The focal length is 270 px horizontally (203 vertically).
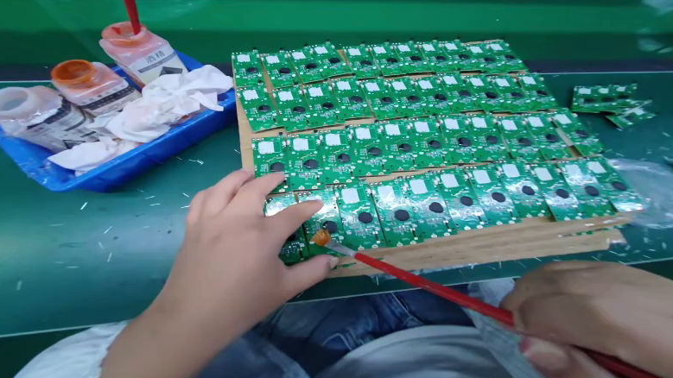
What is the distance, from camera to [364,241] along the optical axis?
23.4cm

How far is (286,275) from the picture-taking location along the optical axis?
0.620 feet

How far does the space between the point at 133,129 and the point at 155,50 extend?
0.343 ft

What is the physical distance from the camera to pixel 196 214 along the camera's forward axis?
0.192 m

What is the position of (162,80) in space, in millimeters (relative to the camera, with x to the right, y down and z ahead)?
(-175, -141, 237)

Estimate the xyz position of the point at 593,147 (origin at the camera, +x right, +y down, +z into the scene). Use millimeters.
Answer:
(264, -59, 297)

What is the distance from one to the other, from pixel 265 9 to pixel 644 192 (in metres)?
0.987

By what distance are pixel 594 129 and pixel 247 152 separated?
50.8cm

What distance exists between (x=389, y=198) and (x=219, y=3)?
864 mm

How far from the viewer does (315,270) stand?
0.676ft

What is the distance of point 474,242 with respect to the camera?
0.272m

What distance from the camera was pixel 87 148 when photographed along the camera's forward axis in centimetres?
25.1

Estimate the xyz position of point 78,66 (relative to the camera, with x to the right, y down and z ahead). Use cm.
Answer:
(-25.0, -15.4, 21.9)

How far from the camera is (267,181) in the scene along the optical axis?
0.684 feet

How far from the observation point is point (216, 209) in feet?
0.607

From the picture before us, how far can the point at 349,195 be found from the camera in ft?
0.792
